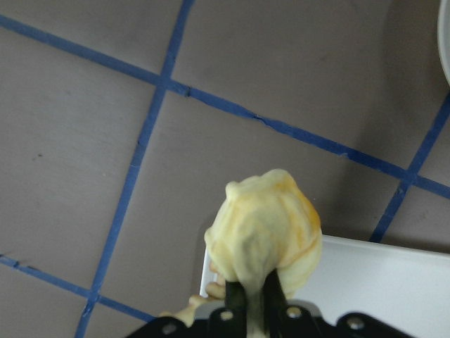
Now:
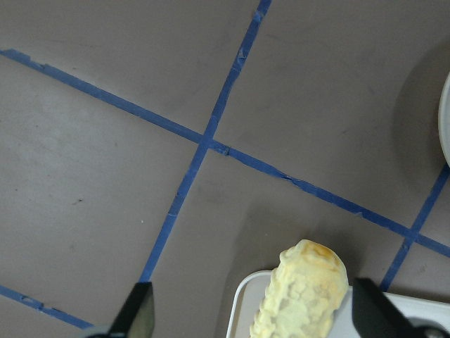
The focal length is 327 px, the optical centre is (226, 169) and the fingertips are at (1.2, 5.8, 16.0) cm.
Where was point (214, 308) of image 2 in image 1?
[187, 263]
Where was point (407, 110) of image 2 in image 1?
[401, 26]
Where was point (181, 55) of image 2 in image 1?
out of view
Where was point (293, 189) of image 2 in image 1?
[265, 130]
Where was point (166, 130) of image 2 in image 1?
[120, 72]
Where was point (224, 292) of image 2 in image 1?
[197, 247]
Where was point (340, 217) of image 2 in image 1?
[322, 160]
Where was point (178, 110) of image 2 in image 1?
[131, 49]
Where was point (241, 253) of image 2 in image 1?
[213, 204]
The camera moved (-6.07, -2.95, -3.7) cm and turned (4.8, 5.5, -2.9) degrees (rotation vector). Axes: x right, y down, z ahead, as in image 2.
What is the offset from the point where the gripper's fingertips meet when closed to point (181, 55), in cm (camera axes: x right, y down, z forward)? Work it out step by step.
Match in image 1: out of view, so can't triangulate
Depth ≈ 31.9 cm
Right of the camera = (x - centre x) * depth / focal length = (181 - 226) * 31.9 / 327 = -4.4 cm
Down from the camera = (y - centre y) * depth / focal length = (55 - 169) * 31.9 / 327 = -11.1 cm
From the fingertips = (right, down, depth) - fingertips = (-4.4, -11.1, 31.9) - (1.2, 5.8, 16.0) = (-5.6, -16.9, 15.9) cm
Would closing now pinch that exact spot? no
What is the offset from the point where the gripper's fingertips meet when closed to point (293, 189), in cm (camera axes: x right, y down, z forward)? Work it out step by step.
Match in image 1: (265, 130)
Lens distortion: small
Without the rotation = (265, 130) rotated by (-4.8, -5.5, 2.9) degrees = (234, 159)
Disparity in x = 234 - 293 = -59 px
Pixels from centre = 234 - 226 = 8 px
Depth = (focal length * move right - pixels from centre * move ahead) / disparity = (327 * (-6.07) - 8 * (-3.7)) / (-59) = (-1984.89 - (-29.6)) / (-59) = -1955.29 / (-59) = 33.1 cm
Right of the camera = (x - centre x) * depth / focal length = (293 - 226) * 33.1 / 327 = 6.8 cm
Down from the camera = (y - centre y) * depth / focal length = (189 - 169) * 33.1 / 327 = 2.0 cm
From the fingertips = (right, down, depth) - fingertips = (6.8, 2.0, 33.1) - (1.2, 5.8, 16.0) = (5.6, -3.8, 17.1) cm
Would closing now pinch that exact spot? no
